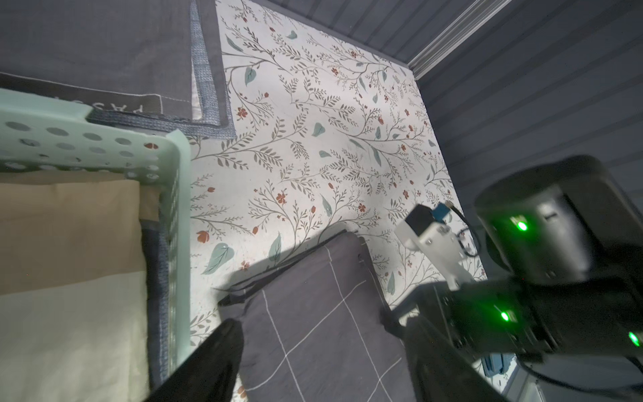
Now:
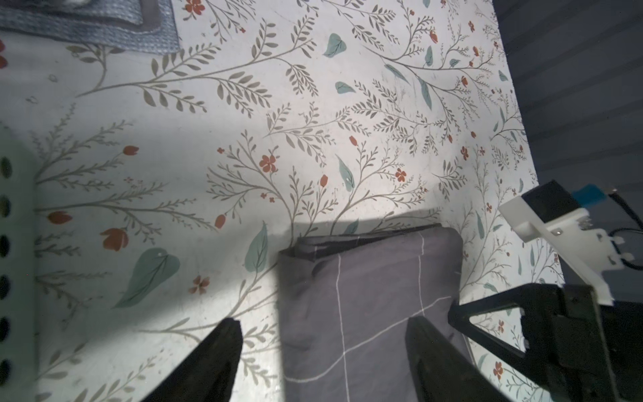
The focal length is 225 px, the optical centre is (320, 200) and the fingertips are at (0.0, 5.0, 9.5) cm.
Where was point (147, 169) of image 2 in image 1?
[219, 199]
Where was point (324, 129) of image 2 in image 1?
[312, 178]
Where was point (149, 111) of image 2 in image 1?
[220, 169]
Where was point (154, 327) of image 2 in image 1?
[221, 287]
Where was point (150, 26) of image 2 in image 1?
[223, 126]
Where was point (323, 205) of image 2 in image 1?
[313, 224]
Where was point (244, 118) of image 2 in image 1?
[268, 172]
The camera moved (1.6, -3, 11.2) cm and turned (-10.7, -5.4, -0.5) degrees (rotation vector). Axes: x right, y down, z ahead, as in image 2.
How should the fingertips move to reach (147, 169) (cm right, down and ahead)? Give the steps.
In image 1: (219, 199)
Lens distortion: small
Corrected for the turn = (219, 199) rotated by (10.7, 5.4, 0.5) degrees = (242, 156)
Disparity in x = 242 - 147 = 95 px
Pixels from centre = 242 - 320 = -78 px
Depth = (focal length * move right - pixels from centre * move ahead) / disparity = (225 * 1.6 - (-78) * 11.2) / 95 = (360 - (-873.6)) / 95 = 1233.6 / 95 = 13.0 cm
Right of the camera = (x - centre x) * depth / focal length = (147 - 320) * 13.0 / 225 = -10.0 cm
Down from the camera = (y - centre y) * depth / focal length = (169 - 200) * 13.0 / 225 = -1.8 cm
From the fingertips = (right, down, depth) - fingertips = (-10.0, -1.8, 13.0) - (0.0, 5.0, 9.5) = (-10.0, -6.8, 3.5) cm
Would closing now pinch that exact spot? no
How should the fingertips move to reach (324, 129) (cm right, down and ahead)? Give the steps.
In image 1: (312, 178)
Lens distortion: small
Corrected for the turn = (312, 178) rotated by (10.7, 5.4, 0.5) degrees = (334, 134)
Disparity in x = 334 - 324 = 10 px
Pixels from centre = 334 - 320 = 14 px
Depth = (focal length * move right - pixels from centre * move ahead) / disparity = (225 * 1.6 - 14 * 11.2) / 10 = (360 - 156.8) / 10 = 203.2 / 10 = 20.3 cm
Right of the camera ≈ 0.3 cm
Down from the camera ≈ -6.0 cm
From the fingertips = (right, down, depth) - fingertips = (0.3, -6.0, 20.3) - (0.0, 5.0, 9.5) = (0.3, -11.0, 10.8) cm
Would closing now pinch that exact spot? no
